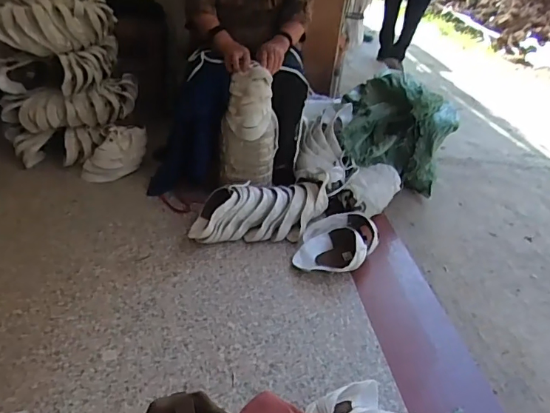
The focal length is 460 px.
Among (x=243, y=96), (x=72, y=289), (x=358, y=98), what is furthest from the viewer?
(x=358, y=98)

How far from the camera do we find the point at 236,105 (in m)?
1.416

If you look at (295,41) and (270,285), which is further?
(295,41)

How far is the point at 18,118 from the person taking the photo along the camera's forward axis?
169.2 cm

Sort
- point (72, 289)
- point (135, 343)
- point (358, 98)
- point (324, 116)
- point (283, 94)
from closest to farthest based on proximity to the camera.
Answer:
point (135, 343) < point (72, 289) < point (283, 94) < point (324, 116) < point (358, 98)

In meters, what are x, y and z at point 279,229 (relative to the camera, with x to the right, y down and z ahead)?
(0.015, 0.070, 1.426)

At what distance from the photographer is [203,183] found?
153.1 centimetres

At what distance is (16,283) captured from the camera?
115.9 cm

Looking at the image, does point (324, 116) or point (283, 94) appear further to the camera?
point (324, 116)

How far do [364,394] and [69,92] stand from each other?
1392mm

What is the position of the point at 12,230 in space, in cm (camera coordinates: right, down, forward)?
(-77.9, 7.1, 134.3)

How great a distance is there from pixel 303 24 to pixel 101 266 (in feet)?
3.516

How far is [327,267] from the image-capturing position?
129.9 cm

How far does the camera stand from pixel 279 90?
156.7 centimetres

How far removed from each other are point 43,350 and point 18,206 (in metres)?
0.644

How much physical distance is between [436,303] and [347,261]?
0.874ft

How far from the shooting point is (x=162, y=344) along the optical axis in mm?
1048

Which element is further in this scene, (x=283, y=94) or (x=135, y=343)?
(x=283, y=94)

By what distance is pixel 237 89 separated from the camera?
4.644ft

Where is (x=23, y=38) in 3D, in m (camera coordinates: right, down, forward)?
(-0.880, -0.588, 1.593)

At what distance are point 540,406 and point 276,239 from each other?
79.7 cm

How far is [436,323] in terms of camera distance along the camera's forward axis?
4.048 feet

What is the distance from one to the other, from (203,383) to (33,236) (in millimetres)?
719
